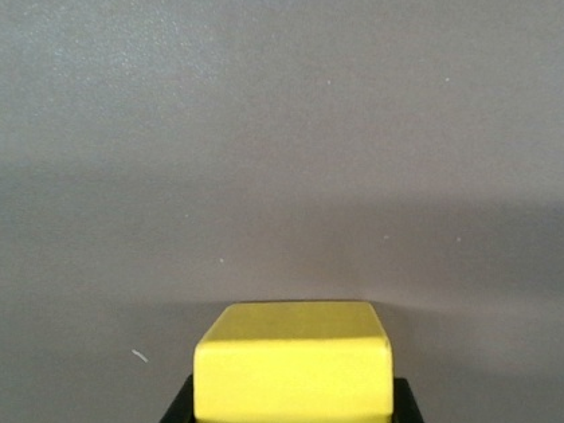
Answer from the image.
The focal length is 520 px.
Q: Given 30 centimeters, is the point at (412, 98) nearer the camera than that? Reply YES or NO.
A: YES
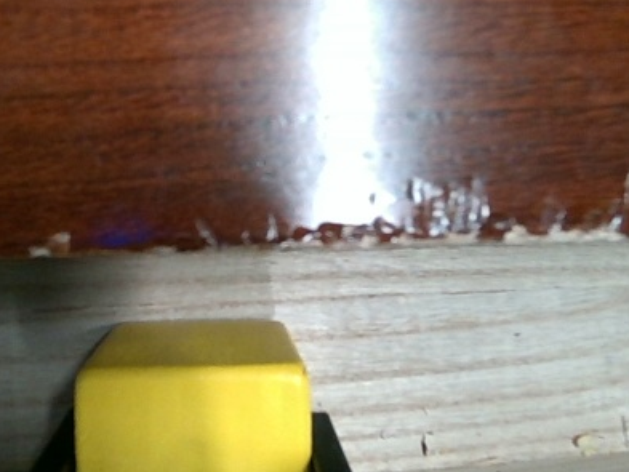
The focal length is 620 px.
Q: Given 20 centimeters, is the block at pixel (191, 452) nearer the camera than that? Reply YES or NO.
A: YES
